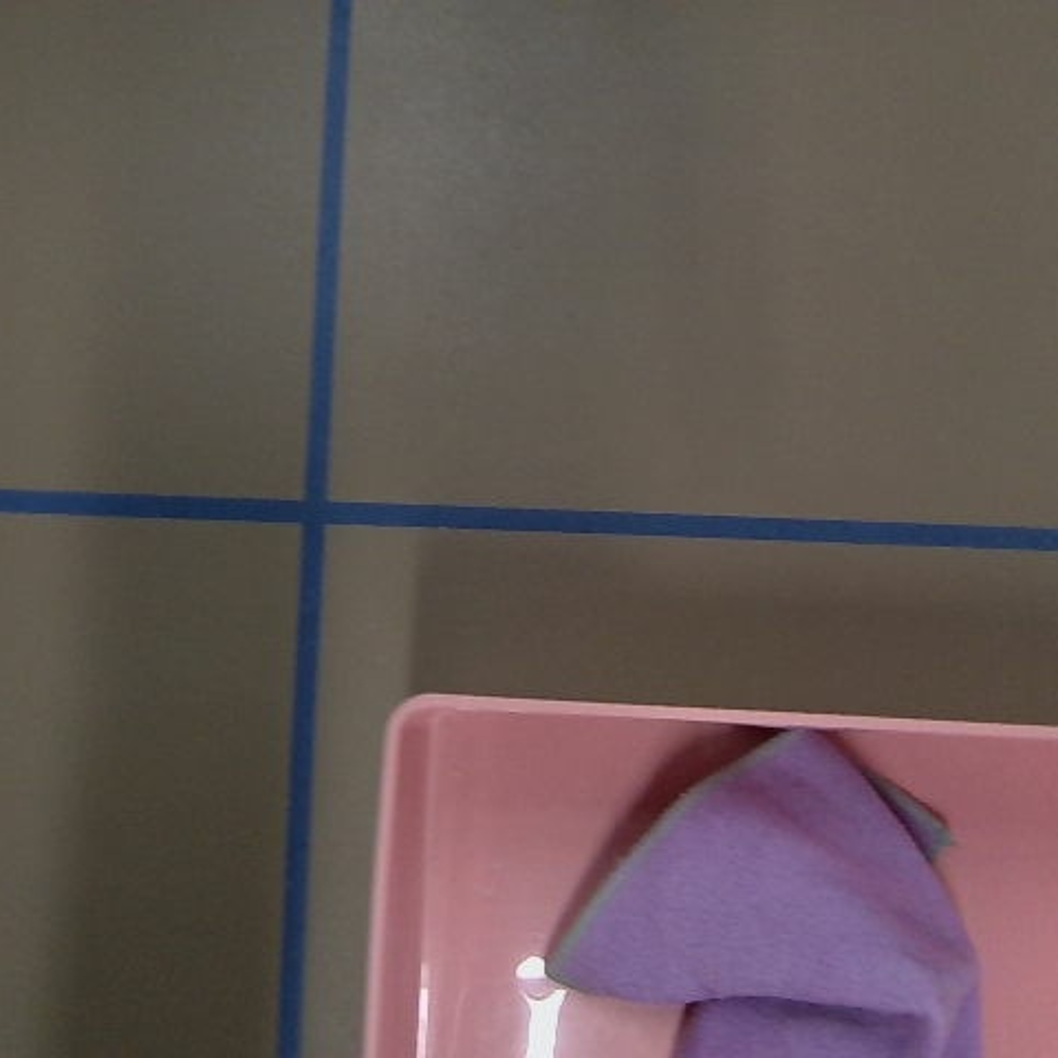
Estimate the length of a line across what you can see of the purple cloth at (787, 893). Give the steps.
True size ≈ 13.9 cm
Edges: (598, 893), (946, 893)
Size in the image = 946 - 598 = 348 px
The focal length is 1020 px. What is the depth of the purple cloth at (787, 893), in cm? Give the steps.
Distance from the camera = focal length * true size / size in the image = 1020 * 13.9 / 348 = 40.7 cm
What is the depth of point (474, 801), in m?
0.437
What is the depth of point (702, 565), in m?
0.455
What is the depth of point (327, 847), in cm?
43.6
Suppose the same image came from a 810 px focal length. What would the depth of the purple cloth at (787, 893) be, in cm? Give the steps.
Distance from the camera = focal length * true size / size in the image = 810 * 13.9 / 348 = 32.4 cm
